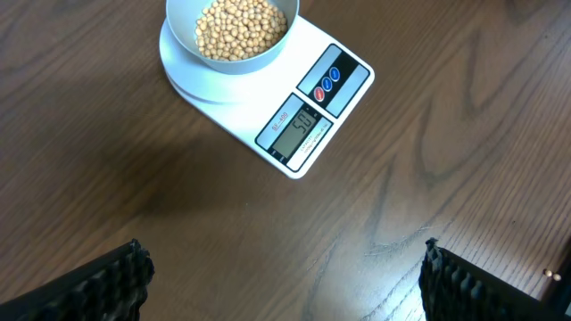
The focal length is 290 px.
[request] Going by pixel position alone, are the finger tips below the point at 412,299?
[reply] no
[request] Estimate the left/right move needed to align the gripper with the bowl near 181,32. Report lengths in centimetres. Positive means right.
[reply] -9.7
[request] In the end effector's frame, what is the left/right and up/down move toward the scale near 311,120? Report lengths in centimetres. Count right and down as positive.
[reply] [2.6, 2.4]
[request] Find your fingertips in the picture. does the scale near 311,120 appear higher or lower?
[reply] higher
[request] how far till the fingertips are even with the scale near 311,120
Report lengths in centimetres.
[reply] 22.2
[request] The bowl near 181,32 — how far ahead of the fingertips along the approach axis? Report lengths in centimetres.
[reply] 21.8
